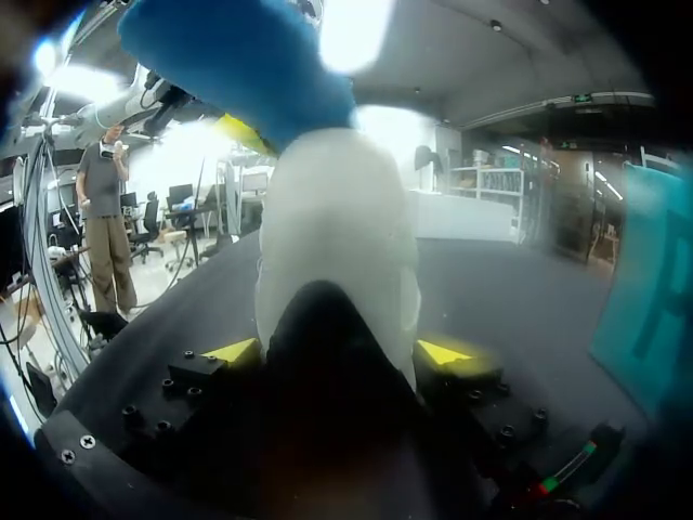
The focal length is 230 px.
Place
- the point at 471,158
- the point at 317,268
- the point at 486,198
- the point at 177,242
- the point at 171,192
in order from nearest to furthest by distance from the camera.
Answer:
the point at 317,268 < the point at 177,242 < the point at 486,198 < the point at 171,192 < the point at 471,158

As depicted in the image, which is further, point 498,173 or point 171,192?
point 171,192

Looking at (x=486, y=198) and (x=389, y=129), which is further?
(x=389, y=129)

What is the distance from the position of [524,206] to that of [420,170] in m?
2.57

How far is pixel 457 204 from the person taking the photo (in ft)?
1.50

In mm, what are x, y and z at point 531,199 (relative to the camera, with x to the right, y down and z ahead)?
(2864, -940, 2410)

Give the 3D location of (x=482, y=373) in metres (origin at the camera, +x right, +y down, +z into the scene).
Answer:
(0.051, 0.039, 0.062)

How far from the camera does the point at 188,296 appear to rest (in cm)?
20.7

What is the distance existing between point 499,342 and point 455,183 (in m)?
5.35

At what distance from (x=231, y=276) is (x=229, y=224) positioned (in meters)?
2.10

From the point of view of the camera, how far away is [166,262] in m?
2.68

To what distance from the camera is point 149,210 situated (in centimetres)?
278.1

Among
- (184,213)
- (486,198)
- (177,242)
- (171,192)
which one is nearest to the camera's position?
(184,213)

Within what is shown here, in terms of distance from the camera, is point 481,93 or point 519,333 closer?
point 519,333

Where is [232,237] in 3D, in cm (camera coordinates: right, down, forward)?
(-101.8, -24.0, 200.6)

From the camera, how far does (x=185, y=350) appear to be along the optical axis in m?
0.13

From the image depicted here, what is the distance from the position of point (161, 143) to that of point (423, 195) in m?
5.65

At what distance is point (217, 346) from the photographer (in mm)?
136

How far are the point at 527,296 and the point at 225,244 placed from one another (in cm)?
210.4

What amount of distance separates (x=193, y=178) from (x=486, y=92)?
6120 millimetres

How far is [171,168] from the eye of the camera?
3660 millimetres

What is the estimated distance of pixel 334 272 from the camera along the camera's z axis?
0.08 meters

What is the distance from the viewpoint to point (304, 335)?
0.241 feet
